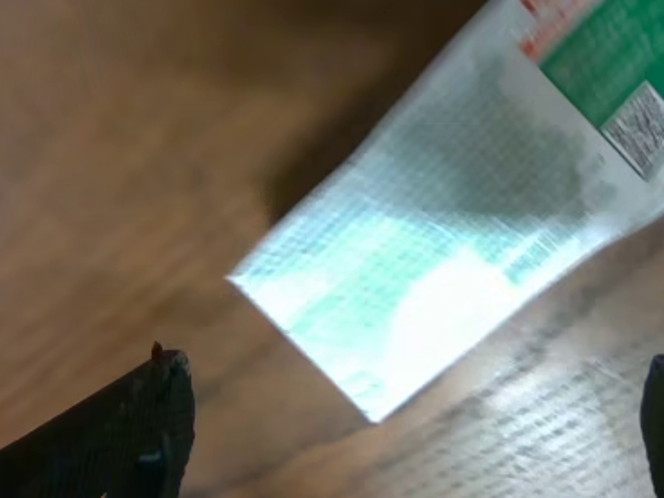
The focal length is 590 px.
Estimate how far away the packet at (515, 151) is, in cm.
12.2
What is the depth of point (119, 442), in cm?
7.4
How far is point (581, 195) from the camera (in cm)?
12.0
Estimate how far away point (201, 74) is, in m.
0.157
